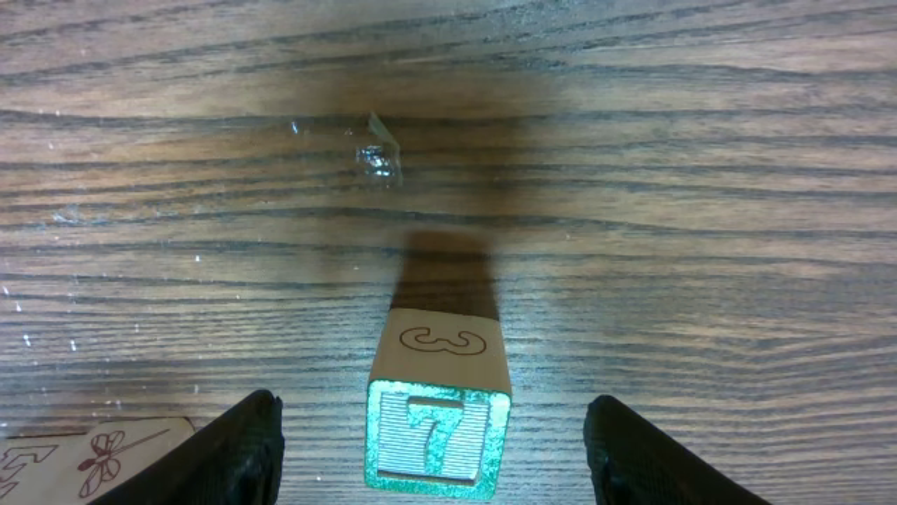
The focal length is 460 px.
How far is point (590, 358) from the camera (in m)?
0.123
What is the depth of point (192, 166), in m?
0.108
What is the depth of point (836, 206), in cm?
10.6
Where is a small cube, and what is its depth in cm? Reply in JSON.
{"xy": [440, 379], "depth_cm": 9.2}
